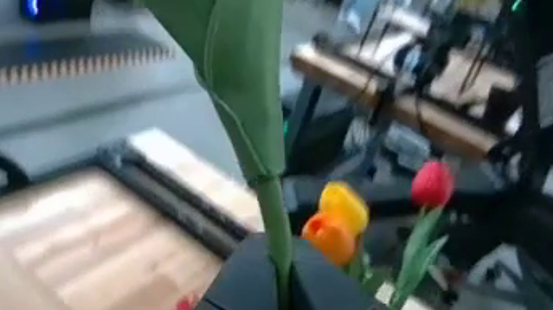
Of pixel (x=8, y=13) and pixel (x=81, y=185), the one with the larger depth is pixel (x=8, y=13).
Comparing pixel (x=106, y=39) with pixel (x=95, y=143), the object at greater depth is pixel (x=106, y=39).
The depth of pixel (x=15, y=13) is 3.56 metres.
